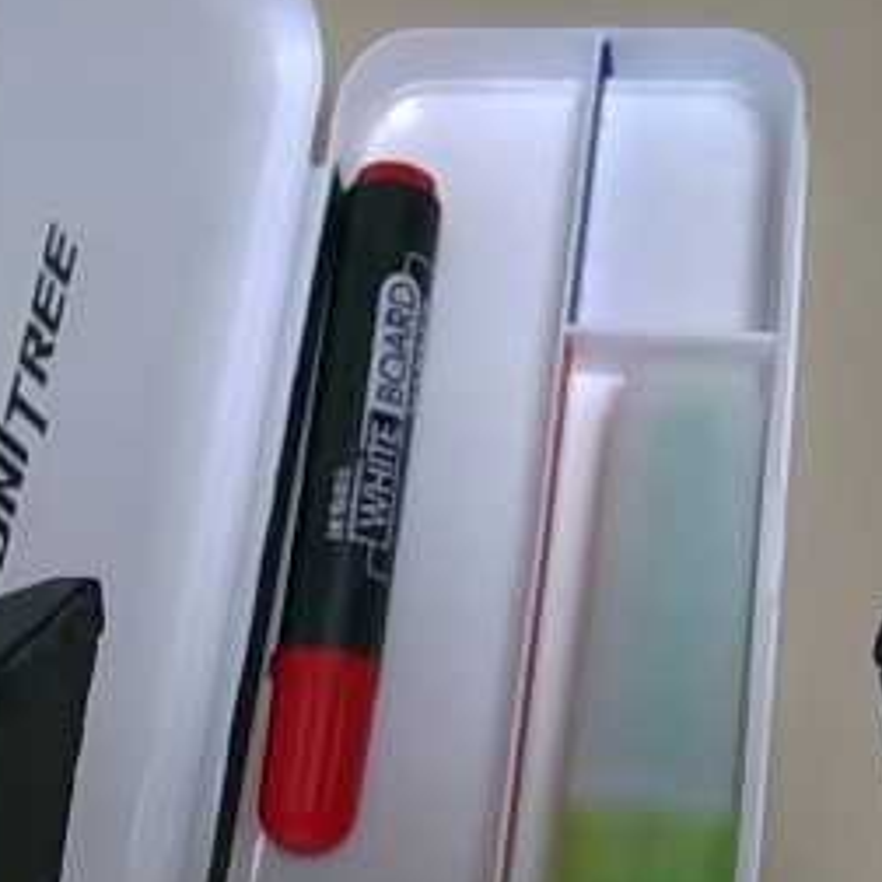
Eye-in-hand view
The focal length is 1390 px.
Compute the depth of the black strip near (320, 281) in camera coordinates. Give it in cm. It's 25.3 centimeters away.
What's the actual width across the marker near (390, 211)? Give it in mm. Something like 16 millimeters.
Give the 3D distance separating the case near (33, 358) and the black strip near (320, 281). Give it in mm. That's roughly 67 millimeters.
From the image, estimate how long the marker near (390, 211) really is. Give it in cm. I'd guess 12.4 centimeters.
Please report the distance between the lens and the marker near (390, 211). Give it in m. It's roughly 0.249 meters from the lens.
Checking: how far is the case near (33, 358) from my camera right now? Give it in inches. The case near (33, 358) sits about 8.1 inches away.
